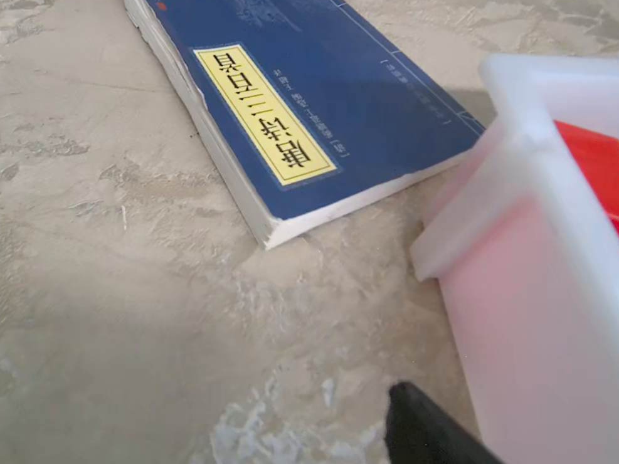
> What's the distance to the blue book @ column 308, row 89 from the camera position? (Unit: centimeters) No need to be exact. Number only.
22
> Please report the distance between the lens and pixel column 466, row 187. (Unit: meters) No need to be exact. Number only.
0.16
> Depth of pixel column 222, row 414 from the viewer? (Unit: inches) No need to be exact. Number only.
6
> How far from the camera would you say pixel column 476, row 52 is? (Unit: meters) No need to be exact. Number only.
0.28
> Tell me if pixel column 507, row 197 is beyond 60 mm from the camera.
Yes
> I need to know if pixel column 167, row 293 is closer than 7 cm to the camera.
No
